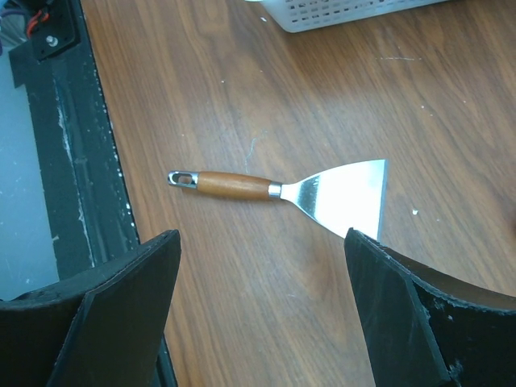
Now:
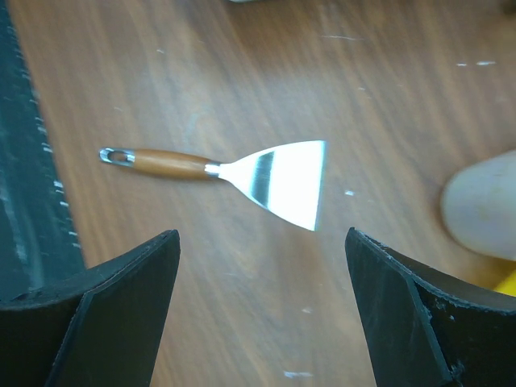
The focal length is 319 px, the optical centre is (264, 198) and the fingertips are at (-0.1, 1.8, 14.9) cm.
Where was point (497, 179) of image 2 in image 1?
out of view
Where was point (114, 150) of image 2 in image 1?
[179, 172]
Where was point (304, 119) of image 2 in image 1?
[364, 139]
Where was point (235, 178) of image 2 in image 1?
[295, 198]
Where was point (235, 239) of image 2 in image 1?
[296, 260]
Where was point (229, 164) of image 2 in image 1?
[290, 184]
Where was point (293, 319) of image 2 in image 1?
[358, 345]
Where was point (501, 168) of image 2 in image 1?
out of view
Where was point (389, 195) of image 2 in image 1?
[460, 214]
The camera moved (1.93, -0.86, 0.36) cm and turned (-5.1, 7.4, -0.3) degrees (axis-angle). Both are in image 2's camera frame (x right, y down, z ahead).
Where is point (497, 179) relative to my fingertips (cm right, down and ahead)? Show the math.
Match in image 1: out of view, so can't triangulate
Depth ≈ 21.3 cm
Right of the camera ≈ 15.9 cm
Down from the camera ≈ -1.3 cm
Offset = (right, down, depth) - fingertips = (15.9, -1.3, 21.3) - (-0.1, 1.8, 14.9) = (16.0, -3.1, 6.4) cm
If I closed now, would that point be between the fingertips? no
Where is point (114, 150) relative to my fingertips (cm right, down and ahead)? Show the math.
Match in image 1: (179, 172)
Lens distortion: small, but the shift is too small to rely on once the turn is undone
Depth ≈ 31.8 cm
Right of the camera ≈ -15.2 cm
Down from the camera ≈ -4.9 cm
Offset = (right, down, depth) - fingertips = (-15.2, -4.9, 31.8) - (-0.1, 1.8, 14.9) = (-15.1, -6.7, 16.9) cm
If I closed now, would that point be between the fingertips? no
